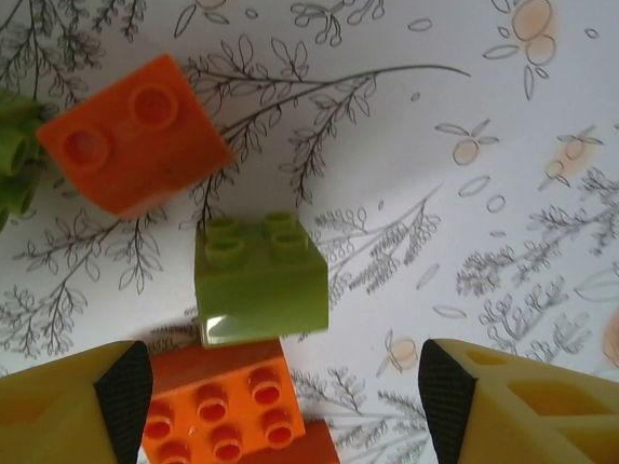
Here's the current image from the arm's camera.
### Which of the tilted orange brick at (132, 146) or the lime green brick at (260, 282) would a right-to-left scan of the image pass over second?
the tilted orange brick

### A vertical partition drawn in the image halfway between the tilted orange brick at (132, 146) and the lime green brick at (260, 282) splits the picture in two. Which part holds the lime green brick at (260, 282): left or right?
right

